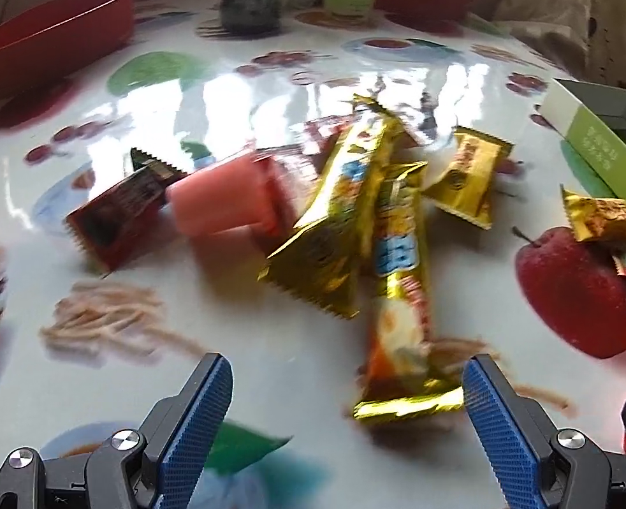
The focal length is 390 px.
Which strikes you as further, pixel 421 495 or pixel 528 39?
pixel 528 39

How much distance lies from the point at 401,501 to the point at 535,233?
155 millimetres

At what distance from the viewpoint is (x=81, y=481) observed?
0.064m

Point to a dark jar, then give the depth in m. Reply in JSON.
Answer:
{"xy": [250, 1], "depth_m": 0.332}

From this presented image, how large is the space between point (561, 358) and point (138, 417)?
17.5 cm

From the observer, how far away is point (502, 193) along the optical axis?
0.684 ft

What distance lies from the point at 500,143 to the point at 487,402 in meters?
0.178

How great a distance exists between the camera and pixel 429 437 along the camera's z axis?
12.5 centimetres

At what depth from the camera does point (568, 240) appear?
189 mm

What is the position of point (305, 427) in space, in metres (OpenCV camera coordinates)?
(-0.003, 0.060, 0.127)

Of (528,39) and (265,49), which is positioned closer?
(265,49)

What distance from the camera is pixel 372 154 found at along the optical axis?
16.3 cm

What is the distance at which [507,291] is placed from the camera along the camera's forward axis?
16.6 cm

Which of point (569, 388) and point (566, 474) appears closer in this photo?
point (566, 474)

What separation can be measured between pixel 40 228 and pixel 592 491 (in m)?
0.246

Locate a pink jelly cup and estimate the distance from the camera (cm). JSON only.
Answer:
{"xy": [226, 198], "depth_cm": 15.5}

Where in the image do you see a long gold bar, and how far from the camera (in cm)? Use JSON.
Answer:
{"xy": [401, 303], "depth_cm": 13.4}

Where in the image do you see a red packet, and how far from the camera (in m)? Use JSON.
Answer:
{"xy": [118, 213], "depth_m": 0.167}

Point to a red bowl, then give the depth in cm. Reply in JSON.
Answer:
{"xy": [54, 35], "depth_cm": 26.1}

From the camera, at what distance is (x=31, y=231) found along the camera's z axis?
0.176 meters

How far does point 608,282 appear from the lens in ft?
0.559

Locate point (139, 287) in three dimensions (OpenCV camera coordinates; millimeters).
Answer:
(-76, 14, 159)
